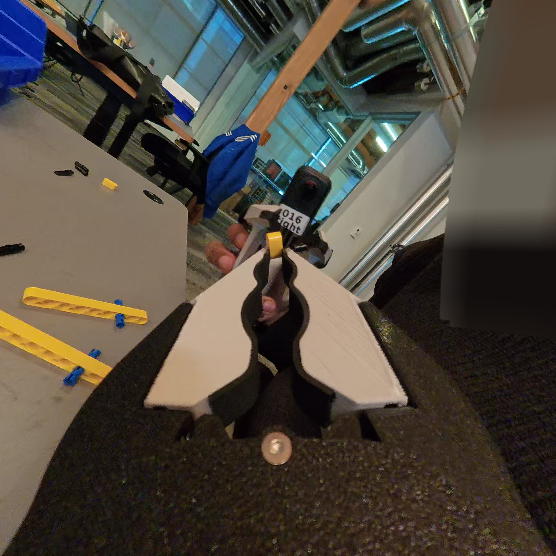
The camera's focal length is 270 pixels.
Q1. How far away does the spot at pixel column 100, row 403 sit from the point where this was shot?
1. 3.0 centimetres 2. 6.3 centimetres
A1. 2.

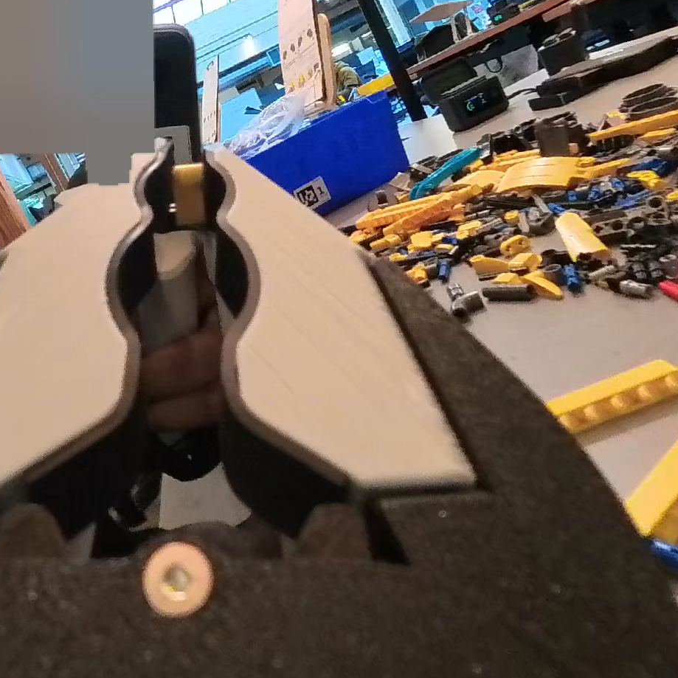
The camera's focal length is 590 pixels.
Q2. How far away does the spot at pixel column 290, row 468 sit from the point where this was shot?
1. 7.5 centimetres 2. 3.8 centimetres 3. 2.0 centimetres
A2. 1.

